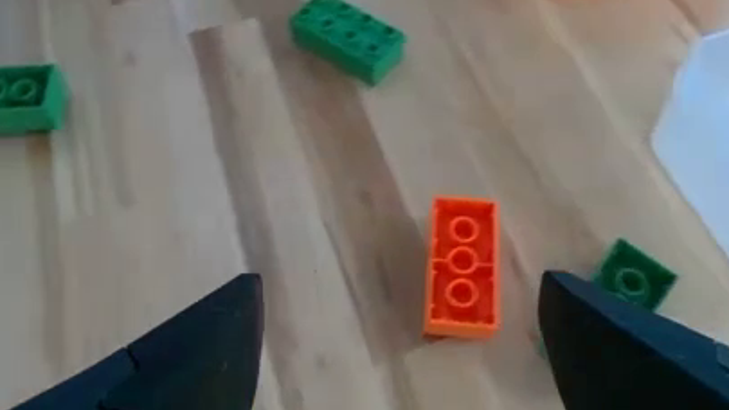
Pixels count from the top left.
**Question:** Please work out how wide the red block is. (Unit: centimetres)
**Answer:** ~3.2 cm

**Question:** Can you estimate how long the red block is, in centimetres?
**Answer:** ~6.7 cm

